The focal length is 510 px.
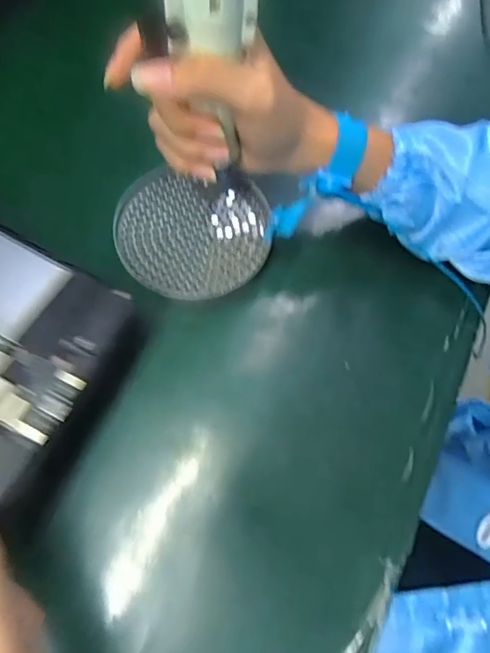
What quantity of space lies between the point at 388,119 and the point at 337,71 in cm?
10.0

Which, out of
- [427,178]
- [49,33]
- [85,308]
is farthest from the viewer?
[49,33]

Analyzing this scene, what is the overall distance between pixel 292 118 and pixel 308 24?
1.352 feet

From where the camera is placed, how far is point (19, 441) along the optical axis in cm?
24.6

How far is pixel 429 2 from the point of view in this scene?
54.7cm

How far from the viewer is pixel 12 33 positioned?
74.3 centimetres

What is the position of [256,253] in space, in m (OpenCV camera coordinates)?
(0.008, -0.054, 0.369)

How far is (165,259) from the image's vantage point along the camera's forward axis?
36.8 cm

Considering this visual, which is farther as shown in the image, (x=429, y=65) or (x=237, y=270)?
(x=429, y=65)

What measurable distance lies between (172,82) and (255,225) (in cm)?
16.0

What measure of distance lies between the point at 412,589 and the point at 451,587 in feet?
0.087

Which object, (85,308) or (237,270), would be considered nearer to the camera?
(85,308)

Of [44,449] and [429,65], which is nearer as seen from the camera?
[44,449]

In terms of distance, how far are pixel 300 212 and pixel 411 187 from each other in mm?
70

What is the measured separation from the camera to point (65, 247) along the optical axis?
3.203 ft

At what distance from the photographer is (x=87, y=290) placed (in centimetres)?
28.6

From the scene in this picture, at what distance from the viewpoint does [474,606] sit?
0.272 m

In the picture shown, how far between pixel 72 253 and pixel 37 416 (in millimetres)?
787

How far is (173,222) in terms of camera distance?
0.379 meters

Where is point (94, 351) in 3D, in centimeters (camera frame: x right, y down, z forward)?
(-8.0, 1.3, 27.2)

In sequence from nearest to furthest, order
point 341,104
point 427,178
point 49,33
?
point 427,178 < point 341,104 < point 49,33

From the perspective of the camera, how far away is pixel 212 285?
1.186 ft

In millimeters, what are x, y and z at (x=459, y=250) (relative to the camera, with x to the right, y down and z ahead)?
(144, -53, 351)
